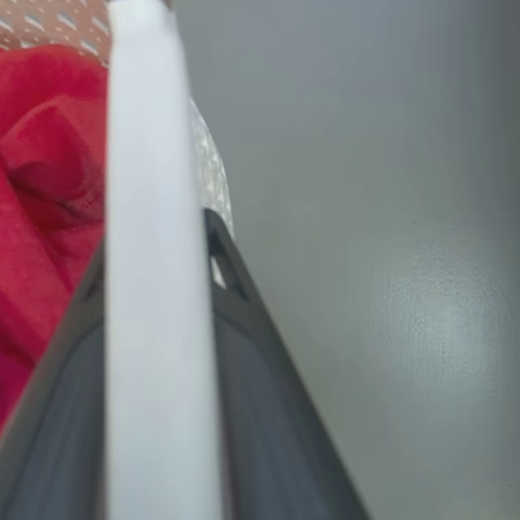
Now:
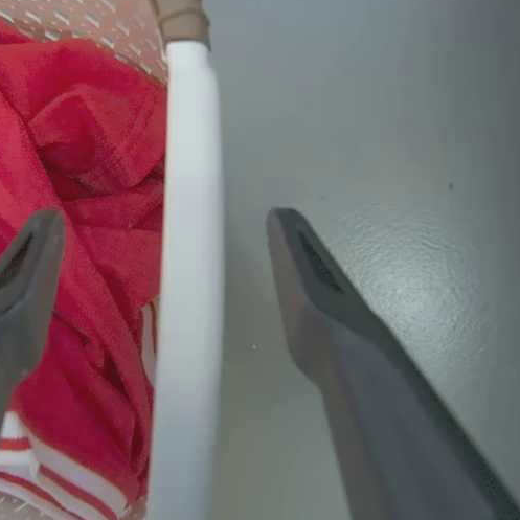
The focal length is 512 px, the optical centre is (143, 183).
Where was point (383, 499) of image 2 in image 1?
on the gripper
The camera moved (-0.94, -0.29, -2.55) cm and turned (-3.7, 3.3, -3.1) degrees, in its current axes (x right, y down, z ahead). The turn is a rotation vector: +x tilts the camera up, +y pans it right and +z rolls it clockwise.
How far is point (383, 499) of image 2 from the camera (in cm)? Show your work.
Match in image 1: it moves with the camera, so can't triangulate
Depth ~ 6.1 cm
